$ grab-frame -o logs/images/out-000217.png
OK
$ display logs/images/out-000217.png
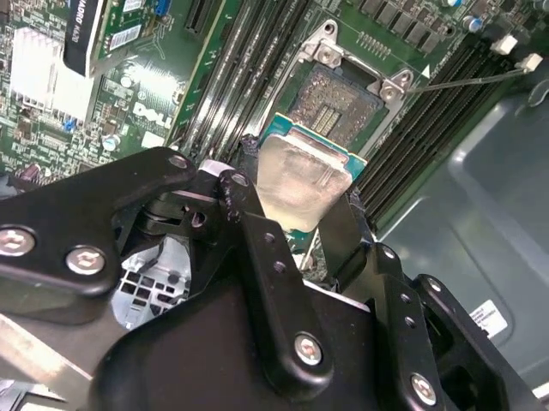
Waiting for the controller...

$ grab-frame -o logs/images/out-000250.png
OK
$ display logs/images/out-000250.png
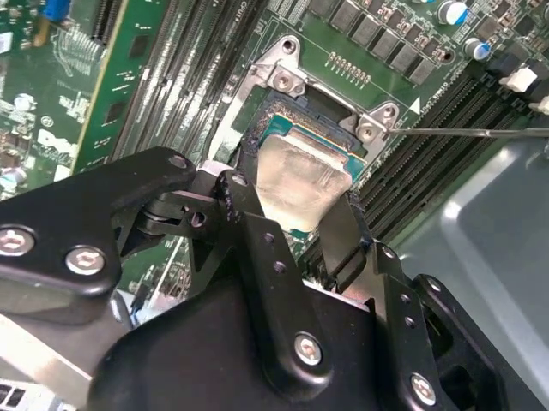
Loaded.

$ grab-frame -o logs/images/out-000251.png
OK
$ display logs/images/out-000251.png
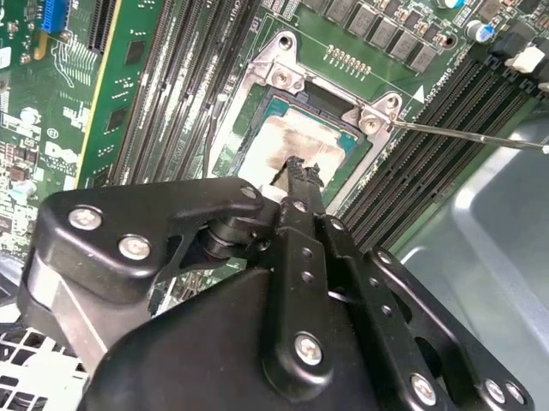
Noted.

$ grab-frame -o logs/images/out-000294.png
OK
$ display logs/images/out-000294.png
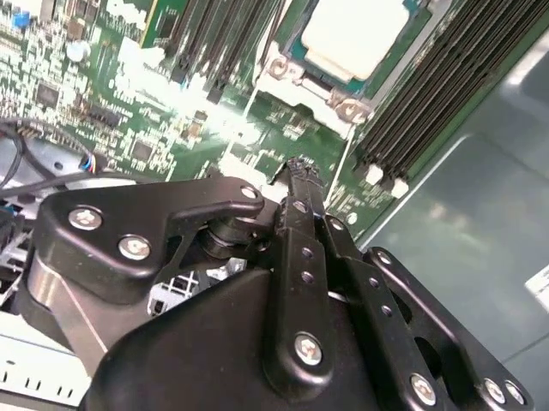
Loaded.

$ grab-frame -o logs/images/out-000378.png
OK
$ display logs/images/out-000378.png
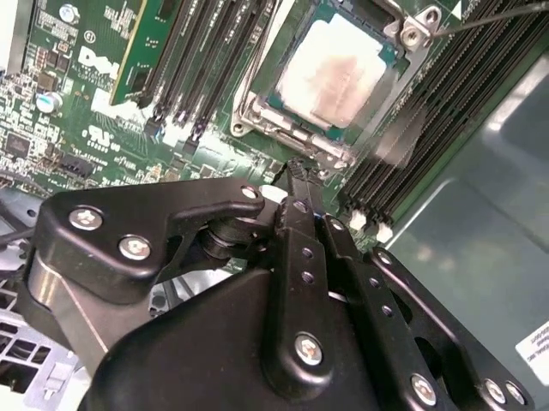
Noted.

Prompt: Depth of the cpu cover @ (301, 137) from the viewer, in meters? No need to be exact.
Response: about 0.19 metres

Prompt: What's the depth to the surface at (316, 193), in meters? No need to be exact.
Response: about 0.15 metres

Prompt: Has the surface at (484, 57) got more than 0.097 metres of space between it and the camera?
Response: yep

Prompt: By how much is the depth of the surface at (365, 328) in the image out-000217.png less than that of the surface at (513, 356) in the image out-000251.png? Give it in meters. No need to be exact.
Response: 0.04 metres

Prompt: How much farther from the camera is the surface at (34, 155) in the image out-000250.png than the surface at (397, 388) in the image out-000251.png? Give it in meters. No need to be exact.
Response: 0.11 metres

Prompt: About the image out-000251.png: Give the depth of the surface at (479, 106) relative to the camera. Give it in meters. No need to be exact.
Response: about 0.16 metres

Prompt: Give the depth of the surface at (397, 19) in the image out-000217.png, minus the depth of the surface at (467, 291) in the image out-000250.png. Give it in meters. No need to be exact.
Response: 0.03 metres

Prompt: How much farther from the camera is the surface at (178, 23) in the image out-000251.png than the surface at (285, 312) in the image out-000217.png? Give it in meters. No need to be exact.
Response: 0.07 metres

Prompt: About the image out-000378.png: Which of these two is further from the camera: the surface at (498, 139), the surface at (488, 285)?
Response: the surface at (498, 139)

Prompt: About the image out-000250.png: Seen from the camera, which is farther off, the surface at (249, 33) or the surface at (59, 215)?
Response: the surface at (249, 33)

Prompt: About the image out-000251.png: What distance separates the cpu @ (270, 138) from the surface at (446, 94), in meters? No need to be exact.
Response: about 0.08 metres

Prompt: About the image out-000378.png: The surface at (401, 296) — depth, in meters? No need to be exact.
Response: about 0.11 metres

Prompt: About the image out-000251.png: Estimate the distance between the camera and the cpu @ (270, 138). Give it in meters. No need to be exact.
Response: about 0.16 metres

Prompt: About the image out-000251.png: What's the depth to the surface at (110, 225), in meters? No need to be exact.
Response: about 0.07 metres

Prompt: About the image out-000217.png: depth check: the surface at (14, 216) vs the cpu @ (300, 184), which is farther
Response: the cpu @ (300, 184)

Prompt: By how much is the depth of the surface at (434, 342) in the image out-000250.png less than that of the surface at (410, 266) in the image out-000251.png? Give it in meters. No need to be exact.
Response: 0.10 metres

